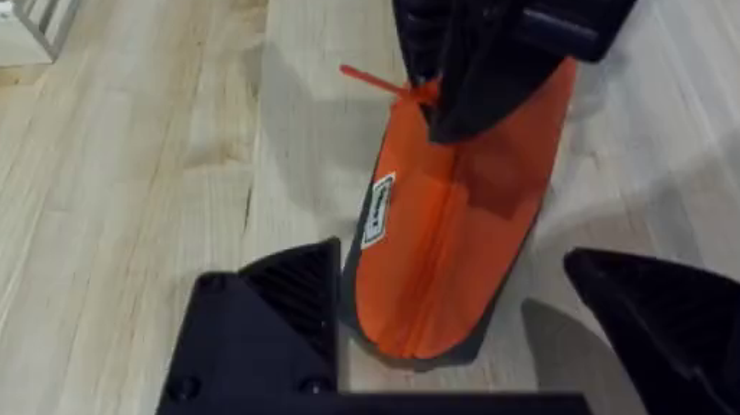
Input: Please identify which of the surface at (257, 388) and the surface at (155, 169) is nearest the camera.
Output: surface at (257, 388)
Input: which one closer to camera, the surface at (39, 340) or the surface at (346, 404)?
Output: surface at (346, 404)
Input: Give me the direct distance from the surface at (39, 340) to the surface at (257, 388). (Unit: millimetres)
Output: 233
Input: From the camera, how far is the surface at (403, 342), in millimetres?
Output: 234
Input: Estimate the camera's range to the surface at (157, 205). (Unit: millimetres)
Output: 325
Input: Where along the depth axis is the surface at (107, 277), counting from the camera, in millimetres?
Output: 302
